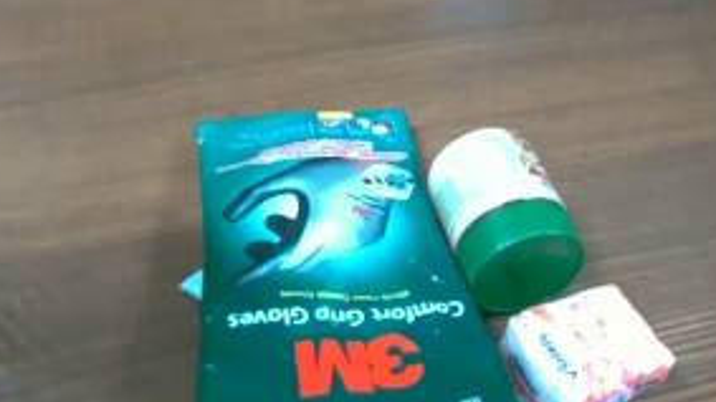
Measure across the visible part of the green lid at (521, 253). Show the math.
Physical size ≈ 6.1 cm
Edge pixels: (465, 277), (575, 231)
Size in pixels = √((575 − 465)² + (277 − 231)²) = 119 px
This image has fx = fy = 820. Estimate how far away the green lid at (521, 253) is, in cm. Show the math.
Depth = focal length × physical size ÷ size in pixels = 820 × 6.1 ÷ 119 = 42.0 cm
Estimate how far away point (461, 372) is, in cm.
36.5
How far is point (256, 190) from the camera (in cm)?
46.1
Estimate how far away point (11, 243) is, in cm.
47.0
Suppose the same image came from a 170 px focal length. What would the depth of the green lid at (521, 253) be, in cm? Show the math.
Depth = focal length × physical size ÷ size in pixels = 170 × 6.1 ÷ 119 = 8.7 cm
